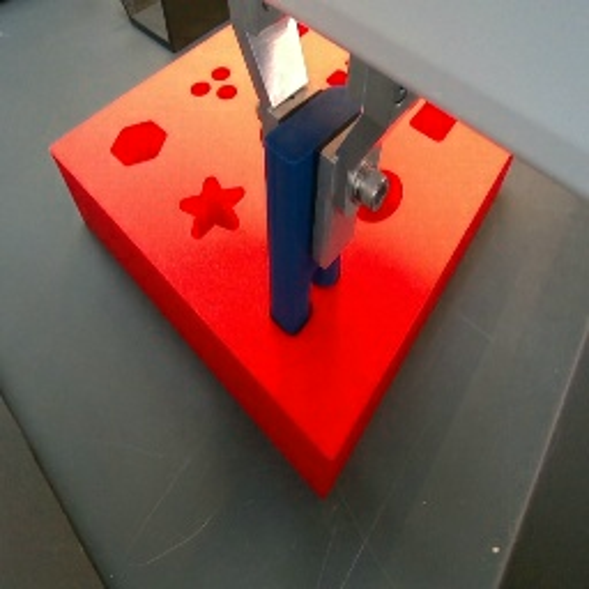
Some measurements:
From where this photo was taken, how far away is point (x=97, y=495)?

approximately 18.2 centimeters

Is point (x=422, y=350) or is point (x=456, y=514) the farther one from the camera?

point (x=422, y=350)

Measure the straight-line distance from point (x=422, y=350) to point (x=97, y=495).

approximately 19.0 centimeters

Compare the depth of point (x=475, y=93) and point (x=449, y=350). Which is farther?

point (x=449, y=350)

Along the viewing direction, how far away is point (x=31, y=511)?

approximately 16.2 centimeters

Estimate how far point (x=456, y=514) lies from point (x=449, y=350) in the physical scene.

approximately 7.2 centimeters

Would point (x=445, y=247) be more than 9 centimeters from the camera in this shot?

yep

Judging from the image, how far is point (x=445, y=247) from point (x=475, y=93)?

approximately 13.7 centimeters

